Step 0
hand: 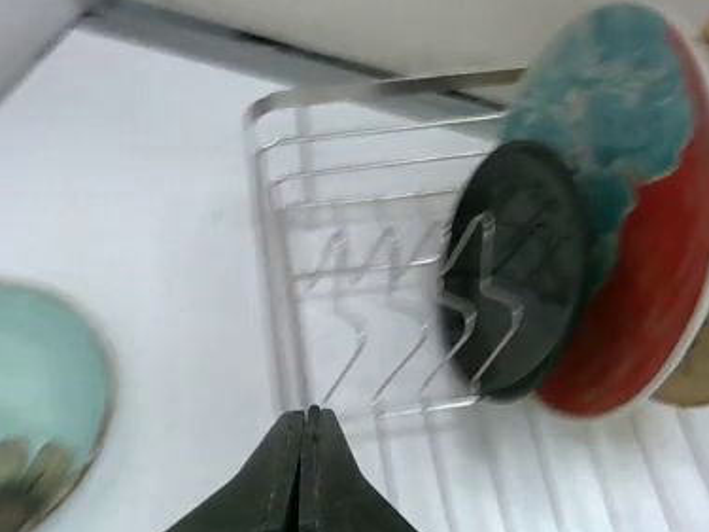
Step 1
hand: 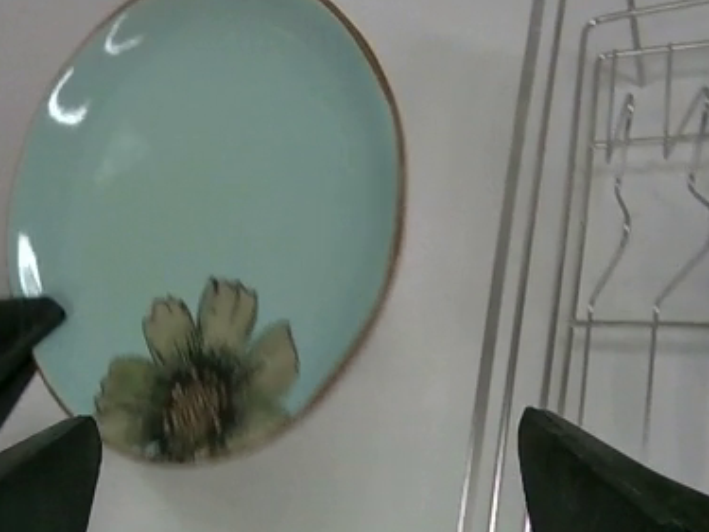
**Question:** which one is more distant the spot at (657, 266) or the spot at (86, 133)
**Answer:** spot at (657, 266)

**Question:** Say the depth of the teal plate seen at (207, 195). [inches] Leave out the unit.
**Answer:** 11.6

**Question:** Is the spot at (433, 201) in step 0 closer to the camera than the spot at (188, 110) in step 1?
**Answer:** Nope

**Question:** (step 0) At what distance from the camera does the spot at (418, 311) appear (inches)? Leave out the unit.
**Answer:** 19.8

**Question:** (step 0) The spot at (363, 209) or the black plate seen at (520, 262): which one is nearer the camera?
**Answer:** black plate seen at (520, 262)

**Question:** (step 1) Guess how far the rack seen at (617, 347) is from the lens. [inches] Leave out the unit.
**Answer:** 15.3

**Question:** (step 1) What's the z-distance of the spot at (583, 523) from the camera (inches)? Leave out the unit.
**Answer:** 4.4

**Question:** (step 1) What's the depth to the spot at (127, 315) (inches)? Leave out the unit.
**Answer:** 12.3

